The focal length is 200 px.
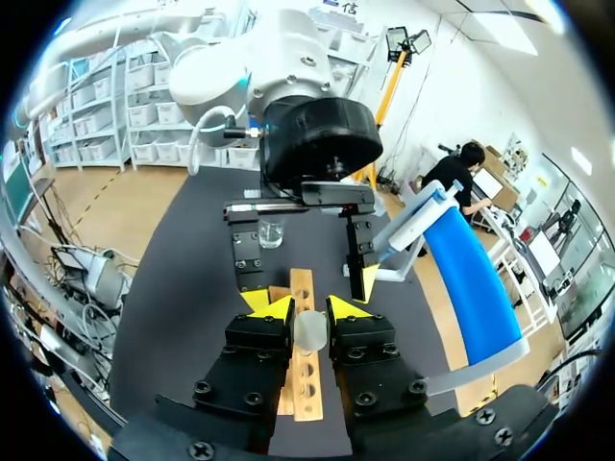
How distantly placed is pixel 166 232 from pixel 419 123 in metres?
2.787

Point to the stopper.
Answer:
(309, 332)

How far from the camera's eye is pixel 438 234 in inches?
10.06

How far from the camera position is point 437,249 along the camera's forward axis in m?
0.248

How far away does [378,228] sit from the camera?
60.5 centimetres

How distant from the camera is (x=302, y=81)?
0.145m

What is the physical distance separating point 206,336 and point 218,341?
2.4 cm

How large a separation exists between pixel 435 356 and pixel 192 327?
1.648 ft

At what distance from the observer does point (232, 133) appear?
15.2 centimetres

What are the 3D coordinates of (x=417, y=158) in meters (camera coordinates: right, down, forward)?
(1.482, -0.919, 2.467)

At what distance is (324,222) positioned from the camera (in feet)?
1.863

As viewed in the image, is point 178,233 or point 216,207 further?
point 216,207

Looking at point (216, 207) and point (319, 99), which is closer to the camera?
point (319, 99)

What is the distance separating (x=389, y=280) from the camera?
46.2cm

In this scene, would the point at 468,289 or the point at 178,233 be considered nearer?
the point at 468,289

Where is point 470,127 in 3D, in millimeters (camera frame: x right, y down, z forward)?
(2415, -1480, 2111)

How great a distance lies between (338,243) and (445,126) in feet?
9.218

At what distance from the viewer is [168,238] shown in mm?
393
